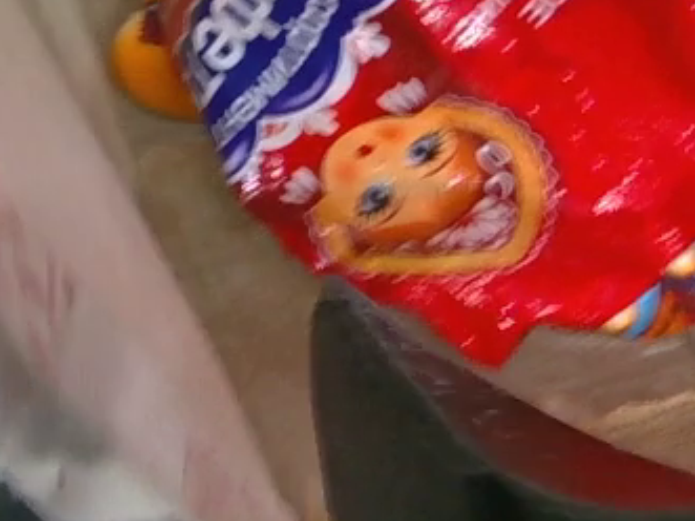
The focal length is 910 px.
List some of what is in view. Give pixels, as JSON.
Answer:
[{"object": "red snack packet", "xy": [630, 28]}]

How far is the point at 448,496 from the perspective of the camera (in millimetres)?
76

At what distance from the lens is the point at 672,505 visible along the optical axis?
0.210ft

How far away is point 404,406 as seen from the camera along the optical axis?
0.095 m

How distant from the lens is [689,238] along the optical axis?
0.246m

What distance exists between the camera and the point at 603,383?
254 millimetres

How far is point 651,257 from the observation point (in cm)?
24.7

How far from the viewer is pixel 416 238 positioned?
25.7cm

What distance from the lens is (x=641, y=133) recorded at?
0.235 meters
